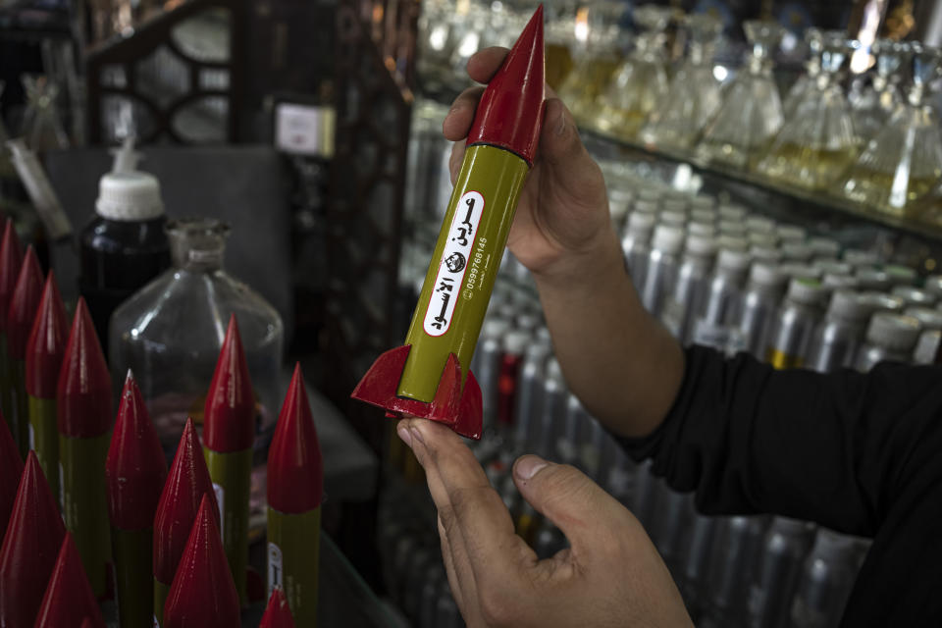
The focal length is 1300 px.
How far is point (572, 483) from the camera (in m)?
0.715
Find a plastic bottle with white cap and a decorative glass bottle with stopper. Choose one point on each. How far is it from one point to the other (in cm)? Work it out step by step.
Plastic bottle with white cap: at (122, 240), depth ≈ 100.0 cm
Decorative glass bottle with stopper: at (195, 332), depth ≈ 93.6 cm
Difference in the image plane ≈ 9.8 cm
Depth difference = 100.0 - 93.6 = 6.4 cm
Total distance = √(difference in the image plane² + depth difference²) = √(9.8² + 6.4²) = 11.7 cm
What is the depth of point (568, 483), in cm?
71.5
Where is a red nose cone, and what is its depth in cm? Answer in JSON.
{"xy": [180, 503], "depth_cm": 69.9}
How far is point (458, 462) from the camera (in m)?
0.728
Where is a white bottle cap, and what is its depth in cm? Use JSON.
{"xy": [129, 196], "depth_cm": 97.9}
